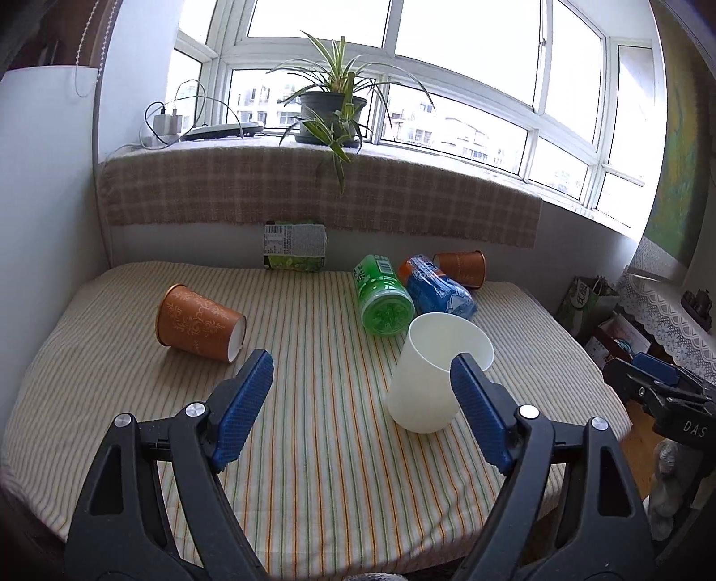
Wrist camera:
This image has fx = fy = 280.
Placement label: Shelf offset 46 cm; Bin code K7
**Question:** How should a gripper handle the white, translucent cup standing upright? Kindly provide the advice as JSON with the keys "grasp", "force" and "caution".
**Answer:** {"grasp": "close the fingers on opposite sides of the cup", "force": "gentle", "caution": "keep it upright and avoid squeezing the wall inward"}

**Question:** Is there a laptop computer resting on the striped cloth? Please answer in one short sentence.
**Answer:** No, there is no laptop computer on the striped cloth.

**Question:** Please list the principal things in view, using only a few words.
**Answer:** Cups, green container, blue package, potted plant, windows

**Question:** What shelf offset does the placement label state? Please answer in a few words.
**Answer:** 46 cm

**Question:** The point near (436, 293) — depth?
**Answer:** 36 cm

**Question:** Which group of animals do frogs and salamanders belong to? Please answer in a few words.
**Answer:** Amphibians

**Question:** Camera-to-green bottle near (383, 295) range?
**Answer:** 32 cm

